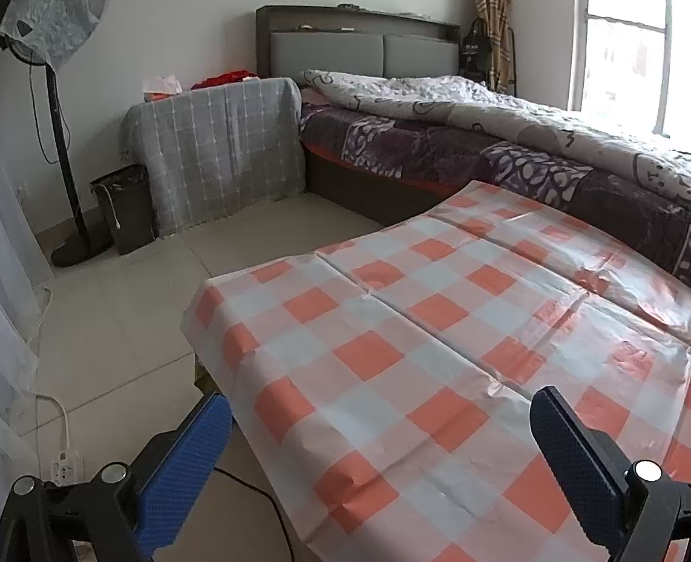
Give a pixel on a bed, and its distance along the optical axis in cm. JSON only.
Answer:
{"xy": [570, 157], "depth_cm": 72.6}

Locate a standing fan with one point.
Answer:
(58, 122)

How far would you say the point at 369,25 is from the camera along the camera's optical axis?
1.804m

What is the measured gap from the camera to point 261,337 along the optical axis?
413 mm

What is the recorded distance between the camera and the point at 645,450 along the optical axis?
0.234 metres

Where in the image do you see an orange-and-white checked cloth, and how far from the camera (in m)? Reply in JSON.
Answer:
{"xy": [449, 363], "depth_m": 0.363}

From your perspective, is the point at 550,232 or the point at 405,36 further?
the point at 405,36

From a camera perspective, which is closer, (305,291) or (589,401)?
(589,401)

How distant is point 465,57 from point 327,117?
1589 millimetres

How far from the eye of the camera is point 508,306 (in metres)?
0.435

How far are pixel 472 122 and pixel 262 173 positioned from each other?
2.779 feet

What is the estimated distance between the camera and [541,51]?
2168mm

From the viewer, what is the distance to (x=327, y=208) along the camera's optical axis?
1.421 m

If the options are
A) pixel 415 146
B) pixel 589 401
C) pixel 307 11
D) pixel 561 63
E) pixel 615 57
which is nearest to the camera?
pixel 589 401

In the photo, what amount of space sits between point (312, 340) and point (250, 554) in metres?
0.340

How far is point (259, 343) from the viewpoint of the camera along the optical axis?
1.323 ft

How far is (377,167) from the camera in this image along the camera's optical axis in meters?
1.132

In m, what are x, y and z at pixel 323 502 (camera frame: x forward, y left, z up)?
(0.256, 0.021, -0.173)

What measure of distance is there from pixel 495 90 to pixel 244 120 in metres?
1.969

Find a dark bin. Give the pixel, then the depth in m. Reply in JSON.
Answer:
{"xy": [126, 208], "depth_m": 1.135}

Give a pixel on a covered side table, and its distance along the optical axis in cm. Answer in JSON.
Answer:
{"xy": [219, 145], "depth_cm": 128.9}

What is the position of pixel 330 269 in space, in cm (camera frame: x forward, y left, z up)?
(52.1, 2.1, 1.6)
